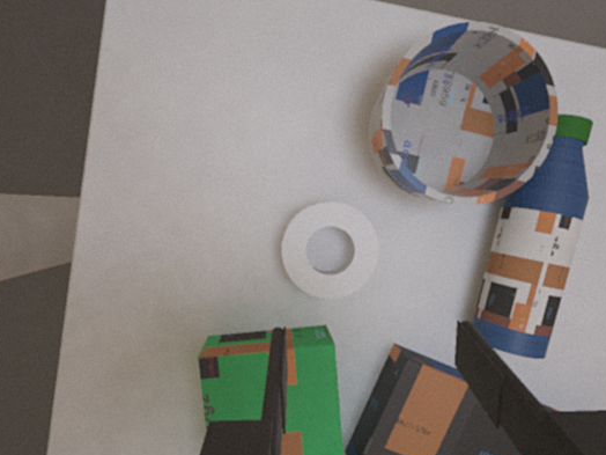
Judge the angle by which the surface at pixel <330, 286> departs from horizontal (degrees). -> 0 degrees
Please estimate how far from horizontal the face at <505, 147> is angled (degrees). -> 85 degrees
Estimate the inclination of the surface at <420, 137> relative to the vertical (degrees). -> 90 degrees
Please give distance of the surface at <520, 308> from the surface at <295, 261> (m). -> 0.141 m
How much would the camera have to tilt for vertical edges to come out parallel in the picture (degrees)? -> 85 degrees
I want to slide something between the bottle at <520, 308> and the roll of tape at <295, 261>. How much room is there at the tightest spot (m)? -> 0.073 m
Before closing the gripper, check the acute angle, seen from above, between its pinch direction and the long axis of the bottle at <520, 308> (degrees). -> 76 degrees
